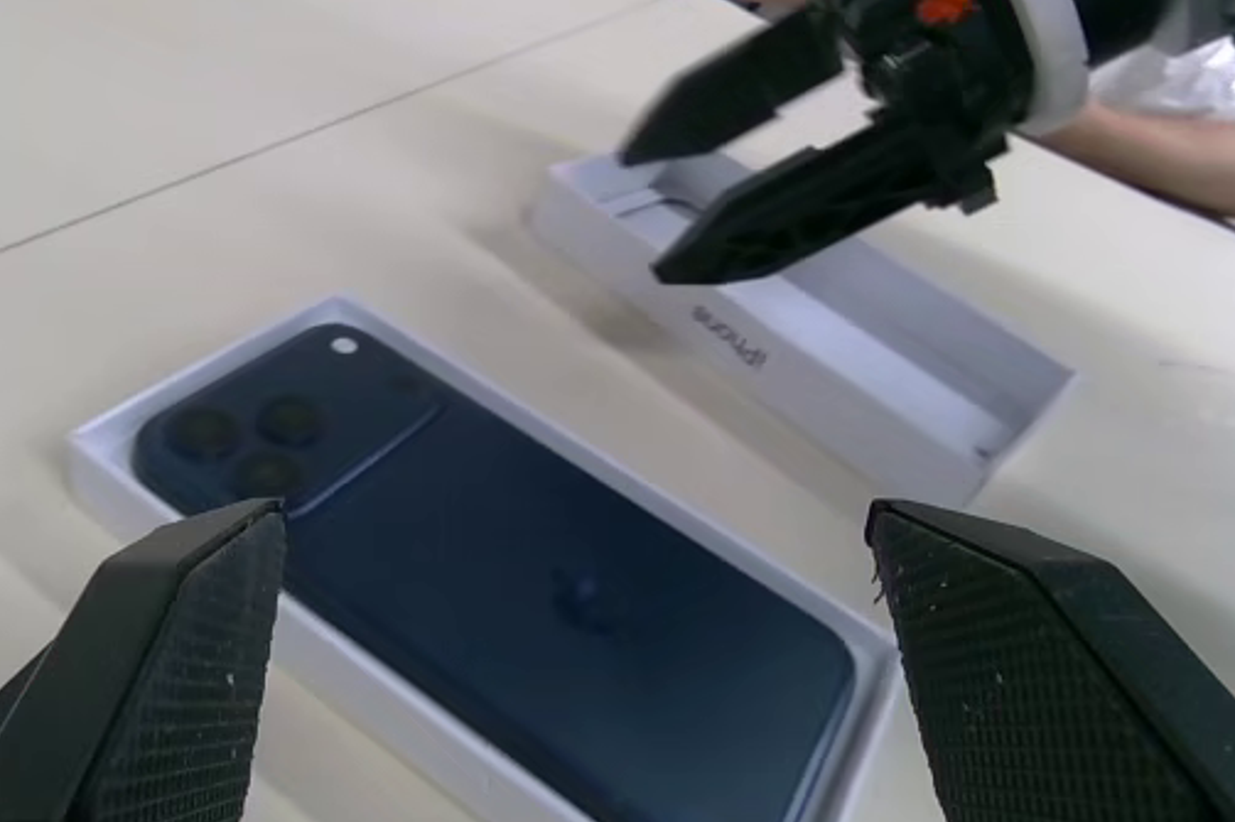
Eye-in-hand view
in camera coordinates (x right, y down, z forward), what is the position of the phone? use millimeters.

(30, 46, 197)

